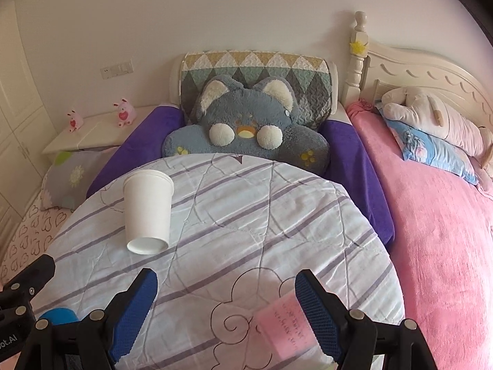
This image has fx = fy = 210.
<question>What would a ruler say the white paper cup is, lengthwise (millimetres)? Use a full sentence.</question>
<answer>The physical length of the white paper cup comes to roughly 110 mm.</answer>
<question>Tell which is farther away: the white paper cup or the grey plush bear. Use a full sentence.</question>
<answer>Comparing the grey plush bear and the white paper cup, the more distant object is the grey plush bear.</answer>
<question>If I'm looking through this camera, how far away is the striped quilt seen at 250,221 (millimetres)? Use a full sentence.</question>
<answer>The camera sees the striped quilt at a depth of 284 mm.</answer>
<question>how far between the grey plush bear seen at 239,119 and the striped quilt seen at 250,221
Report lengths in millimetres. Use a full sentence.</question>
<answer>A straight line from the grey plush bear seen at 239,119 to the striped quilt seen at 250,221 would be 574 mm long.</answer>
